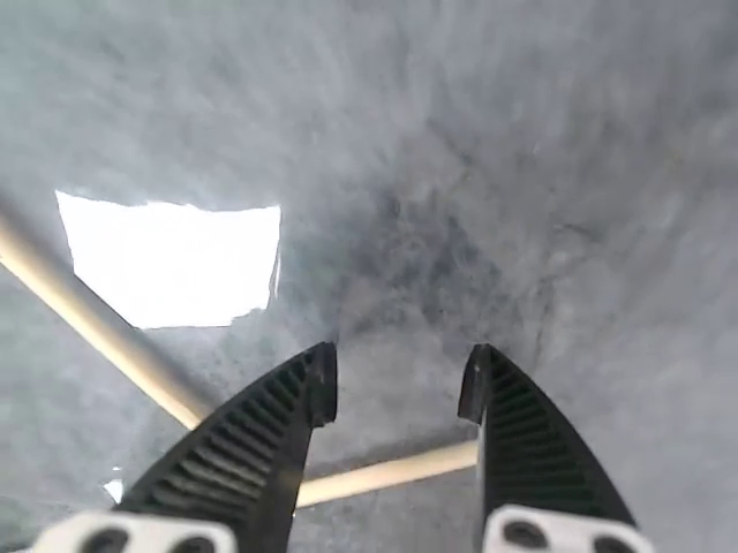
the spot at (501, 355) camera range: 0.121m
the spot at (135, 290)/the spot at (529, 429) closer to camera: the spot at (529, 429)
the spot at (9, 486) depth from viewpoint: 0.146m
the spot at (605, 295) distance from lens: 0.121m
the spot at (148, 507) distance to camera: 0.080m
